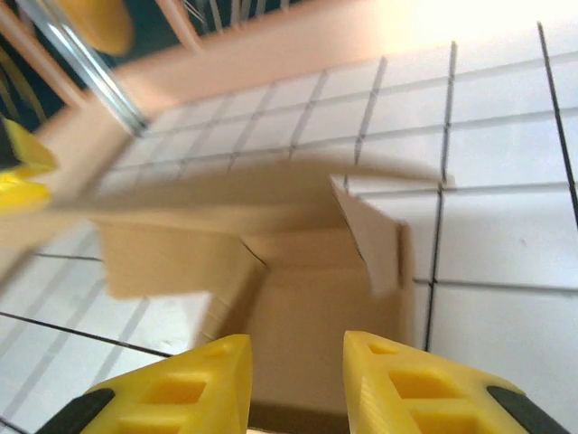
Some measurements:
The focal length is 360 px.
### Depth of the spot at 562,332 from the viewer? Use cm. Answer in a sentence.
From where the picture was taken, the spot at 562,332 is about 22.5 cm away.

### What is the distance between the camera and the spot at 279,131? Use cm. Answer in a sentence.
In camera coordinates, the spot at 279,131 has a depth of 53.2 cm.

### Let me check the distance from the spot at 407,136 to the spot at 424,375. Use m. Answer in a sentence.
A string stretched from the spot at 407,136 to the spot at 424,375 would measure 0.378 m.

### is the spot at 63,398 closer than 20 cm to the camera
Nope

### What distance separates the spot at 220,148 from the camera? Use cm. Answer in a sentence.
From the viewpoint of this photo, the spot at 220,148 is 57.1 cm away.

